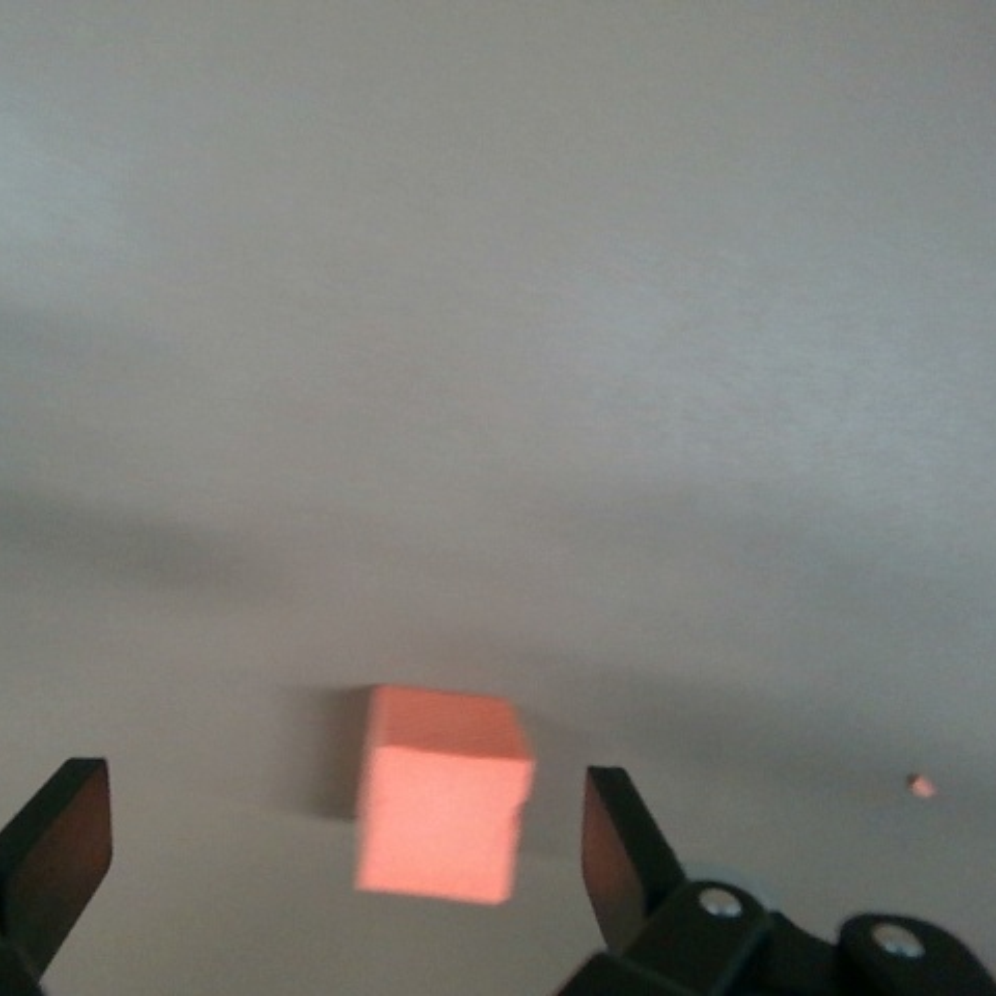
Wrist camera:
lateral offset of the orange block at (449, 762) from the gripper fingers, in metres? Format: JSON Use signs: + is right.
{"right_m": 0.029}
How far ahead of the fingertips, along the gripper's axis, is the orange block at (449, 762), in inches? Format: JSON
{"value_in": 5.5}
